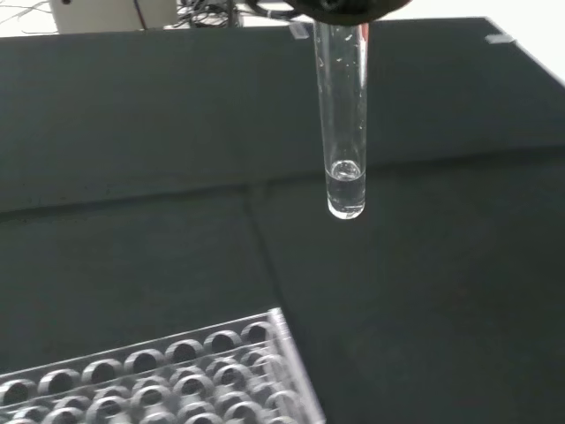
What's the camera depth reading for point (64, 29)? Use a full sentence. The z-distance from the camera to point (64, 29) is 185.2 cm.
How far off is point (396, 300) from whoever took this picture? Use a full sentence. Point (396, 300) appears at a camera distance of 45.7 cm.
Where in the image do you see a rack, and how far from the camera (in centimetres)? (177, 370), 35.8 cm
